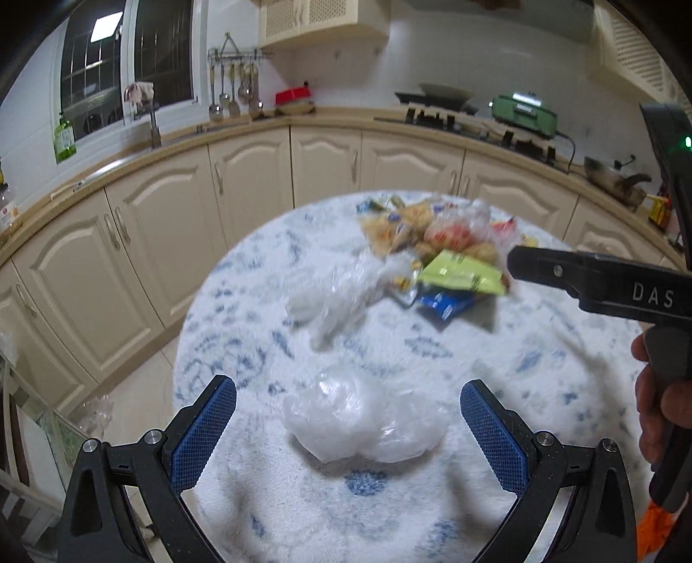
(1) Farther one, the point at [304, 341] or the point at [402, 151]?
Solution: The point at [402, 151]
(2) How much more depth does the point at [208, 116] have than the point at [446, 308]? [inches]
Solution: 35.5 inches
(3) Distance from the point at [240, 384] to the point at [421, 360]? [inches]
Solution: 7.1 inches
